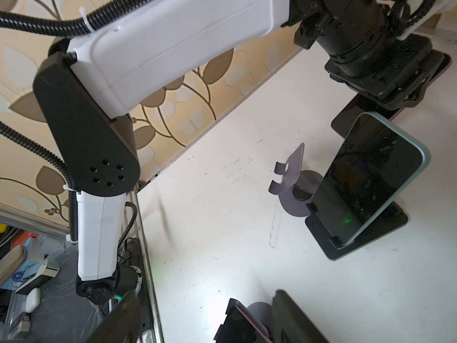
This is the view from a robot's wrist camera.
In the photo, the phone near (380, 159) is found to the right of the gripper.
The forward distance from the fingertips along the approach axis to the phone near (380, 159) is 12.8 cm.
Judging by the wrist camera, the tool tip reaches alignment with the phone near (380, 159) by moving up.
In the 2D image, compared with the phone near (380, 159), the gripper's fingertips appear lower.
